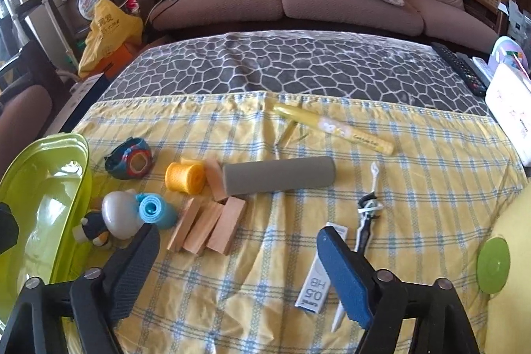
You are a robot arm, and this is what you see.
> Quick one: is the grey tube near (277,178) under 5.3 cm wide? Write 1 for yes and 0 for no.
1
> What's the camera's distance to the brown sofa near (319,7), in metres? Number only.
0.713
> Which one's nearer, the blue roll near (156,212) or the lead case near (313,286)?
lead case
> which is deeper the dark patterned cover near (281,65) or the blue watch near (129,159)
dark patterned cover
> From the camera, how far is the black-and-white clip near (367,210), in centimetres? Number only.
18.1
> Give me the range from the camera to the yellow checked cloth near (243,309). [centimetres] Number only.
15.2
